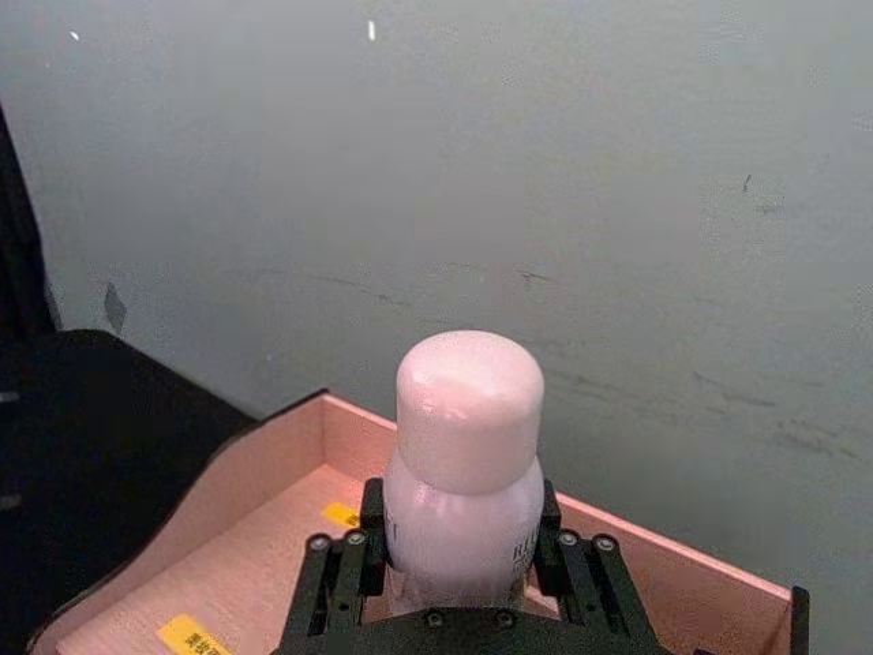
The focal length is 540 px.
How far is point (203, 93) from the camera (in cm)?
47.7
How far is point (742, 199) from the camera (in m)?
0.253
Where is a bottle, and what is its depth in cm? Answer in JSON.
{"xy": [461, 476], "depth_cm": 11.6}
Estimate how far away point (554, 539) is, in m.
0.141
